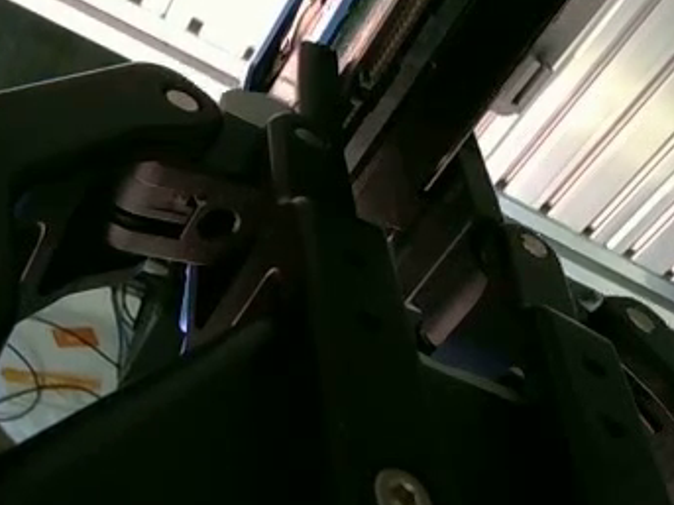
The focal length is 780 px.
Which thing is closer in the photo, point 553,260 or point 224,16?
point 553,260

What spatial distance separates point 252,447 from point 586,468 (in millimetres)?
35

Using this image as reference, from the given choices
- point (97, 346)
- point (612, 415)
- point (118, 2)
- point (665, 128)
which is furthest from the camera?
point (97, 346)

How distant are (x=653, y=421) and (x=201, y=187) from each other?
73mm

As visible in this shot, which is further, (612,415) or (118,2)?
(118,2)

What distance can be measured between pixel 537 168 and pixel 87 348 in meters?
1.29

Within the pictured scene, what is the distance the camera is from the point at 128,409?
72 mm

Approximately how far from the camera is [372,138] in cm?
13.7

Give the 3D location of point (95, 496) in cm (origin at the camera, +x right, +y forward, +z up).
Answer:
(-2.0, 6.4, -2.0)

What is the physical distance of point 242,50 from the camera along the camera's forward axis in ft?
1.61

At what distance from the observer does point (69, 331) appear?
62.88 inches

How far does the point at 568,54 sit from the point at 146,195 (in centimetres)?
43.8

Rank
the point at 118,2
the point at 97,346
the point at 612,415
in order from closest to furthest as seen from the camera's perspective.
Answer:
1. the point at 612,415
2. the point at 118,2
3. the point at 97,346

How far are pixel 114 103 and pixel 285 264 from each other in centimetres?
3.2

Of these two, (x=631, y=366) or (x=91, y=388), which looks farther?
(x=91, y=388)

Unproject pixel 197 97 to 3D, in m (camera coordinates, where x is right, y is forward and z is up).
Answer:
(-0.020, 0.112, 0.023)

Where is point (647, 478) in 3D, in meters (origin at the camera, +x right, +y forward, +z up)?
(0.033, 0.086, -0.024)

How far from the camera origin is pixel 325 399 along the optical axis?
0.249ft

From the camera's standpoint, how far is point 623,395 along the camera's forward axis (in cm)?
9.6

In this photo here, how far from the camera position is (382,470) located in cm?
7.2

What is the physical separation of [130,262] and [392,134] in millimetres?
51

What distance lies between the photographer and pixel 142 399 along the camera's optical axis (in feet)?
0.24

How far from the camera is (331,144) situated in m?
0.12
